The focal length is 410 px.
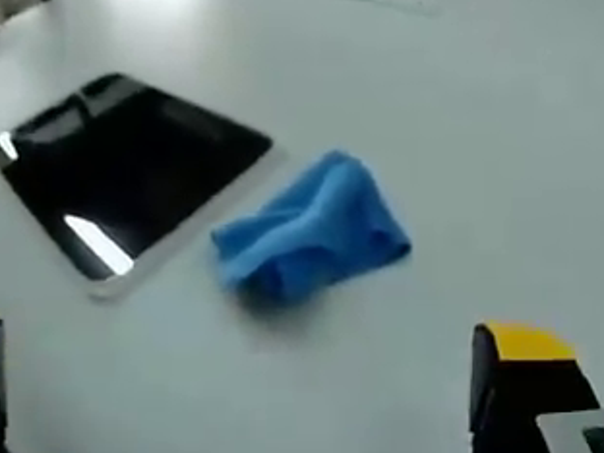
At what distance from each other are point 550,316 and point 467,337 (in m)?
0.053

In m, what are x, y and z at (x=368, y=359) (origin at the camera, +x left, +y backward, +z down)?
(-0.033, -0.184, 0.063)

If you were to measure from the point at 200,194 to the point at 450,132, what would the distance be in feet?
0.619

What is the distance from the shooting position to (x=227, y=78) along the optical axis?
357mm

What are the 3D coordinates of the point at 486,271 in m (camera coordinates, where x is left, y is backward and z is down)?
(-0.103, -0.212, 0.029)

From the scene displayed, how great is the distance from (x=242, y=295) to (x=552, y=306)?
0.556ft

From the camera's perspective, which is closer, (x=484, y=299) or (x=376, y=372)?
(x=376, y=372)

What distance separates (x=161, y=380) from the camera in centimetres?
17.6

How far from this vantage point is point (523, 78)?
1.131 feet

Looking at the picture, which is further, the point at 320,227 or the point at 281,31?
the point at 281,31

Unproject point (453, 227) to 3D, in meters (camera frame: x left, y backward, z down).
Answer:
(-0.091, -0.233, 0.004)

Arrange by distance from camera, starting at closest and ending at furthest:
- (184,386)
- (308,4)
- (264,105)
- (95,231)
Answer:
1. (184,386)
2. (95,231)
3. (264,105)
4. (308,4)

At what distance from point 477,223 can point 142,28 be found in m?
0.473

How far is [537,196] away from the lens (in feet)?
0.803

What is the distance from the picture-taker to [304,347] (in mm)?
189

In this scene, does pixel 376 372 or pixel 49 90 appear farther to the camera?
pixel 49 90

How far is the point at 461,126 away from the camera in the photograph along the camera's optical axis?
11.67 inches

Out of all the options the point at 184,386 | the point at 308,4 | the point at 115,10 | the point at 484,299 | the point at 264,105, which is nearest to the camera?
the point at 184,386

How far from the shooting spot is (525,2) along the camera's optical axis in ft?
1.637

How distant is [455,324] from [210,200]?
0.521 feet

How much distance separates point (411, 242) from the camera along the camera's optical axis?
8.98 inches

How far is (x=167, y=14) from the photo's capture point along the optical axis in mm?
495

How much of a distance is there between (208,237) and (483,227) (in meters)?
0.164
